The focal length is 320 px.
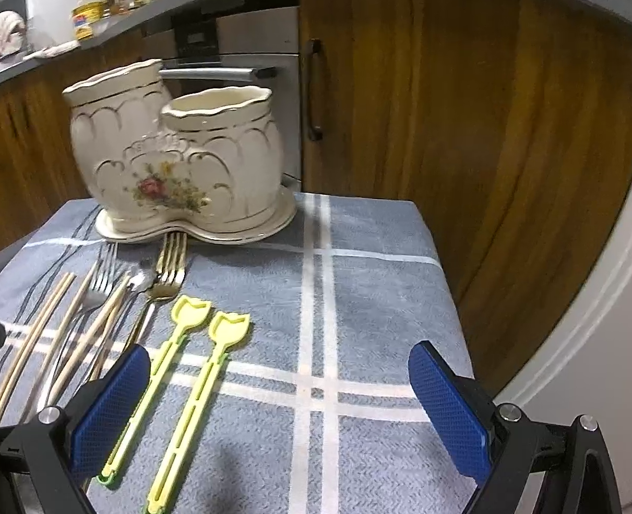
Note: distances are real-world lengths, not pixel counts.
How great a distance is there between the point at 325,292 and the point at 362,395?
81 mm

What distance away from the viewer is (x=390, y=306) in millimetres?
216

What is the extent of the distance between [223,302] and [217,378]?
0.197 feet

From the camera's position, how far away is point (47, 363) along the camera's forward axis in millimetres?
154

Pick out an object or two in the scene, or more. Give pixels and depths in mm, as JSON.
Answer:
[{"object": "grey cloth", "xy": [359, 282], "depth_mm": 233}, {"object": "yellow picks", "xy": [199, 396], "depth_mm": 152}]

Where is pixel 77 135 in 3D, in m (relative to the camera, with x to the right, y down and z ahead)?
(-0.172, -0.092, 0.176)

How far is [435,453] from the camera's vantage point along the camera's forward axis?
0.135 meters

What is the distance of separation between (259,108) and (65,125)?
4.030 ft

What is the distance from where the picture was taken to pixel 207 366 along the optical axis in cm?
16.7

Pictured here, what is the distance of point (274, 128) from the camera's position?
21.7cm

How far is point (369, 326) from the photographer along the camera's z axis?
202 mm

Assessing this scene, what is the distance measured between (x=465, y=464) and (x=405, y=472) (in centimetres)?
8.1

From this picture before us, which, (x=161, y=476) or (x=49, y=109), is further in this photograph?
(x=49, y=109)

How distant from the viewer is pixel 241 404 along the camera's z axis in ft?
0.514

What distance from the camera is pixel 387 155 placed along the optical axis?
15.38 inches

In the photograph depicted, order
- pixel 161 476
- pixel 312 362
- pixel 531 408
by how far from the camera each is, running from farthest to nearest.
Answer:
pixel 531 408, pixel 312 362, pixel 161 476

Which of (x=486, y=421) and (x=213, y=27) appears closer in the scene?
(x=486, y=421)

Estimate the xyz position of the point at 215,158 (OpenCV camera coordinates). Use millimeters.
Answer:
(-63, -63, 192)
